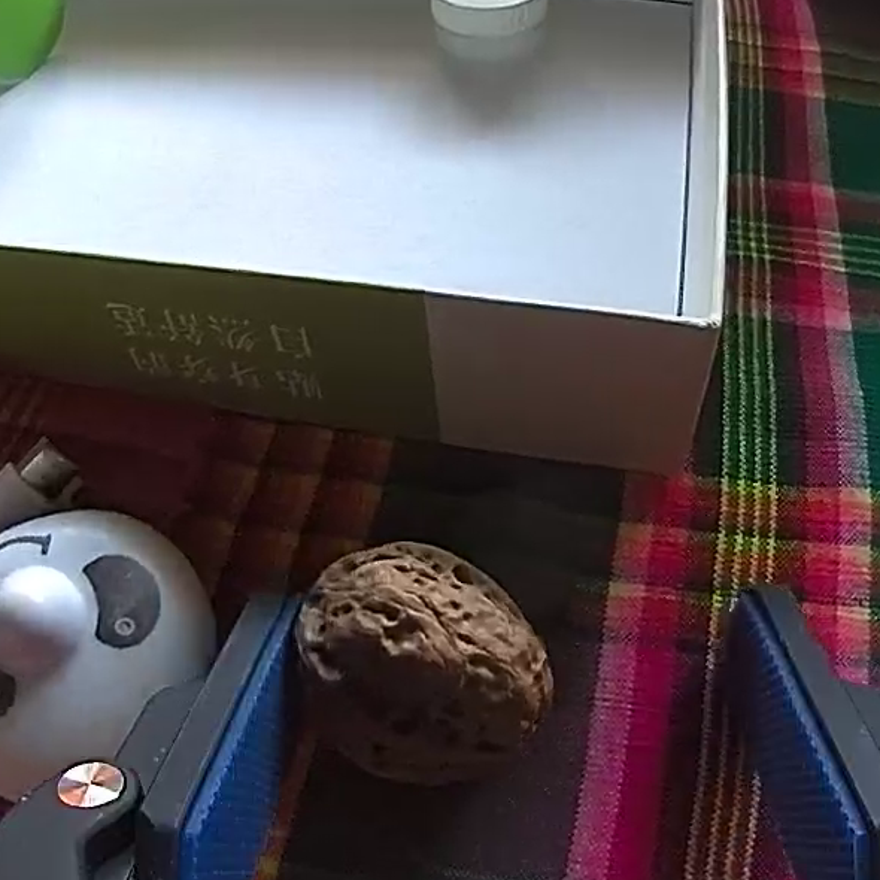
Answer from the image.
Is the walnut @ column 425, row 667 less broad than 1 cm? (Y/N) N
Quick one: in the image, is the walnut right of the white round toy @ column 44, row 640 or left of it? Right
